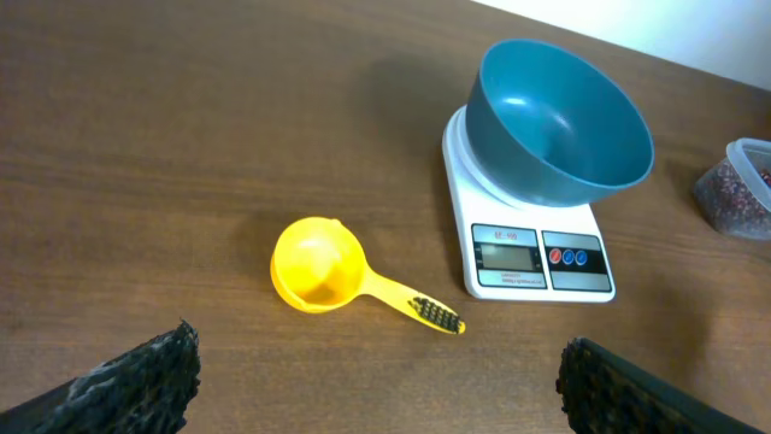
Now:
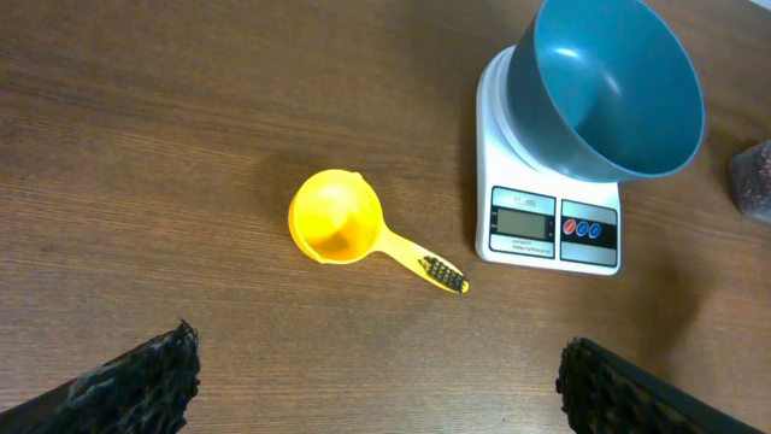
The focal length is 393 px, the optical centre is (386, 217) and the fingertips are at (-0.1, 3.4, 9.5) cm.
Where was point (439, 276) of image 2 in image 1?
[432, 317]
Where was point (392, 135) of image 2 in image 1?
[367, 190]
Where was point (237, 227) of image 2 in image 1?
[219, 287]
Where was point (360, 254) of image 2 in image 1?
[347, 299]
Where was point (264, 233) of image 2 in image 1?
[247, 290]
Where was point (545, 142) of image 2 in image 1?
[513, 175]
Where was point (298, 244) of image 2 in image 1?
[282, 295]
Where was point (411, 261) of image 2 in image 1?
[400, 302]
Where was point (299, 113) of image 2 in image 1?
[276, 177]
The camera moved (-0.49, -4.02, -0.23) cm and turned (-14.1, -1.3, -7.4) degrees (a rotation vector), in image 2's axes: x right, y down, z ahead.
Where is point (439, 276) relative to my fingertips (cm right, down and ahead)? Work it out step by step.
Match in image 1: (432, 317)
Lens distortion: small
With the camera's turn undone = (432, 317) rotated by (14.1, 1.3, 7.4) degrees = (433, 224)
Disparity in y = 224 − 276 = -52 px
Pixels from centre = 224 − 217 = 7 px
Depth = (focal length × move down − pixels from centre × move ahead) ÷ disparity = (393 × (-4.02) − 7 × (-0.23)) ÷ (-52) = (-1579.86 − (-1.61)) ÷ (-52) = -1578.25 ÷ (-52) = 30.4 cm
Right of the camera = (x − centre x) × depth ÷ focal length = (439 − 386) × 30.4 ÷ 393 = 4.1 cm
Down from the camera = (y − centre y) × depth ÷ focal length = (276 − 217) × 30.4 ÷ 393 = 4.6 cm
Offset = (right, down, depth) − fingertips = (4.1, 4.6, 30.4) − (-0.1, 3.4, 9.5) = (4.2, 1.2, 20.9) cm
Between the fingers? no
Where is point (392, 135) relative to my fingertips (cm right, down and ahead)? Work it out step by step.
Match in image 1: (367, 190)
Lens distortion: small
With the camera's turn undone = (367, 190) rotated by (14.1, 1.3, 7.4) degrees = (386, 88)
Disparity in y = 88 − 135 = -47 px
Pixels from centre = 88 − 217 = -129 px
Depth = (focal length × move down − pixels from centre × move ahead) ÷ disparity = (393 × (-4.02) − (-129) × (-0.23)) ÷ (-47) = (-1579.86 − 29.67) ÷ (-47) = -1609.53 ÷ (-47) = 34.2 cm
Right of the camera = (x − centre x) × depth ÷ focal length = (392 − 386) × 34.2 ÷ 393 = 0.5 cm
Down from the camera = (y − centre y) × depth ÷ focal length = (135 − 217) × 34.2 ÷ 393 = -7.1 cm
Offset = (right, down, depth) − fingertips = (0.5, -7.1, 34.2) − (-0.1, 3.4, 9.5) = (0.6, -10.5, 24.7) cm
Between the fingers? no
